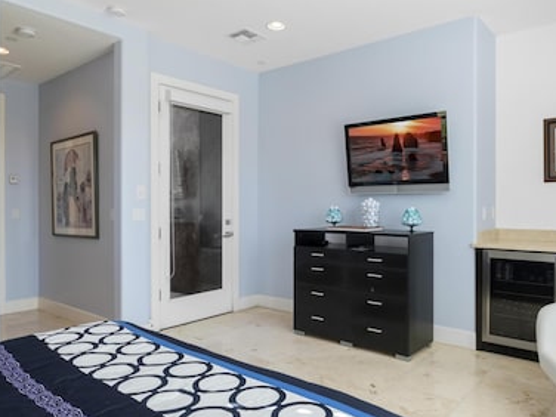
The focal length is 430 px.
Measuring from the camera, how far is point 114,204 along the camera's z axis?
4.08 meters

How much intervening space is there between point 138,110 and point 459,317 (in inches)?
134

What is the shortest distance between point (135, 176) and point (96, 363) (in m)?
2.55

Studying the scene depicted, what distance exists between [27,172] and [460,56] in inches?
197

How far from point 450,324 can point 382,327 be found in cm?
67

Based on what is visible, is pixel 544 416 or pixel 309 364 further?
pixel 309 364

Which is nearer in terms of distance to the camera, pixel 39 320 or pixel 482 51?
pixel 482 51

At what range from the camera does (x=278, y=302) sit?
503cm

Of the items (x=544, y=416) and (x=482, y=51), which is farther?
(x=482, y=51)

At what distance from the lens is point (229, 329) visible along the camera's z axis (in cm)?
435

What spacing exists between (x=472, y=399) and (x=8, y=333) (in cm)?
416

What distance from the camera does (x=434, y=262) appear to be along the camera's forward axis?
12.3 feet

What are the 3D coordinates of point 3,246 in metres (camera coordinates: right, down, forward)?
(-3.10, 0.42, 5.26)

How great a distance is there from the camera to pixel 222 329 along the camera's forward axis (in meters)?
4.35

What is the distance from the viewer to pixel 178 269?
454cm

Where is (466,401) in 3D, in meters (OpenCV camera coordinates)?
(1.19, 1.21, 2.65)

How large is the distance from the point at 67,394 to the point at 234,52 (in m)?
3.80

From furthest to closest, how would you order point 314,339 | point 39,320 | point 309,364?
1. point 39,320
2. point 314,339
3. point 309,364

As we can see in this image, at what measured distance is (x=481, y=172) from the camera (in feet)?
11.8

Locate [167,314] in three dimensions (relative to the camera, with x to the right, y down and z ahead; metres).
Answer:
(-1.06, 1.03, 4.39)

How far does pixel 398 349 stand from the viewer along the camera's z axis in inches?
134

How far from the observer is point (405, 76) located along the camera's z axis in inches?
154

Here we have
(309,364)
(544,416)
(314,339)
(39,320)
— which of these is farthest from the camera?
(39,320)
